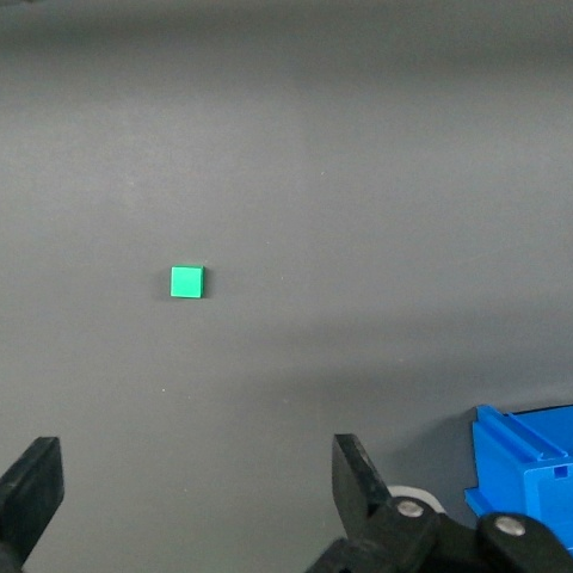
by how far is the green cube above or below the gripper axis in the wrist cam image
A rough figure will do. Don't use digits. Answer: Up by four centimetres
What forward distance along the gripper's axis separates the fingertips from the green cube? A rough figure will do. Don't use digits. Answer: Forty-one centimetres
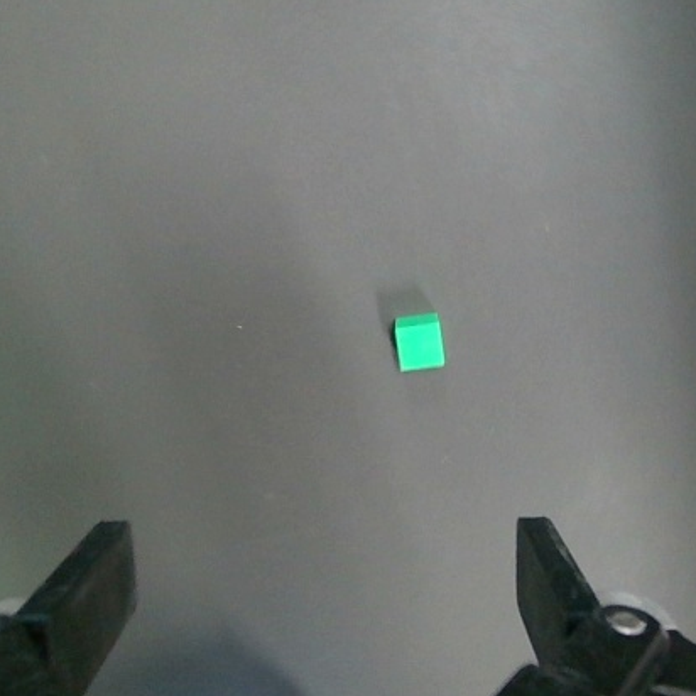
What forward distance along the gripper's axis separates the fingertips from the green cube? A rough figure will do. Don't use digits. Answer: Thirty-seven centimetres
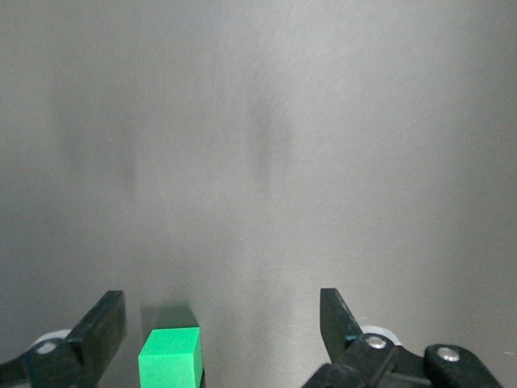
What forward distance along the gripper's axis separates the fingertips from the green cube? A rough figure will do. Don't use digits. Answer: Four centimetres
